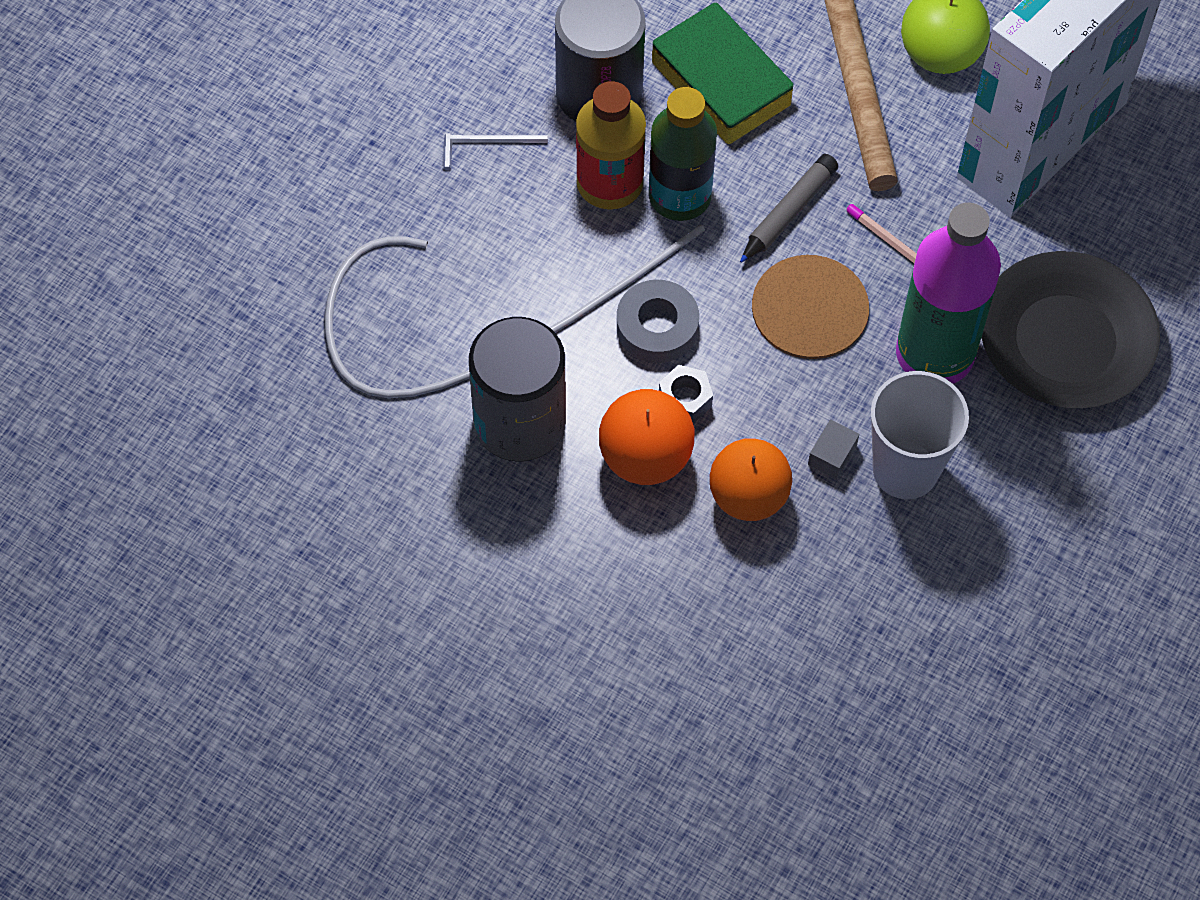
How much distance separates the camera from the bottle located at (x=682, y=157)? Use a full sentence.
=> By my estimate, the bottle located at (x=682, y=157) is 206 centimetres from the camera.
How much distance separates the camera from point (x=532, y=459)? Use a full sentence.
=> By my estimate, point (x=532, y=459) is 204 centimetres from the camera.
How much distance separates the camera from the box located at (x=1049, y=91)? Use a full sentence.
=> By my estimate, the box located at (x=1049, y=91) is 199 centimetres from the camera.
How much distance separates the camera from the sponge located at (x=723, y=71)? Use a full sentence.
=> By my estimate, the sponge located at (x=723, y=71) is 217 centimetres from the camera.
